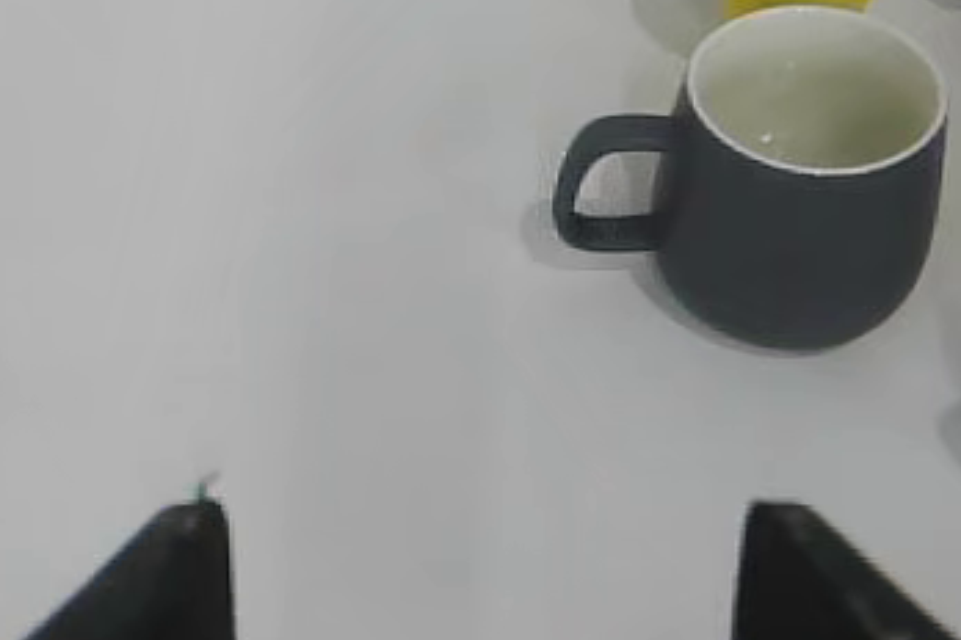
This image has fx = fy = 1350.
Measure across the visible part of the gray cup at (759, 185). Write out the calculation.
True span ≈ 10.8 cm
Endpoints: (685, 310), (863, 14)
Span in pixels = sqrt((863 - 685)^2 + (310 - 14)^2) = 345 px
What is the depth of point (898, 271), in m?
0.421
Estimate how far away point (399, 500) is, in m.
0.404
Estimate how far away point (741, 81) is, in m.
0.446
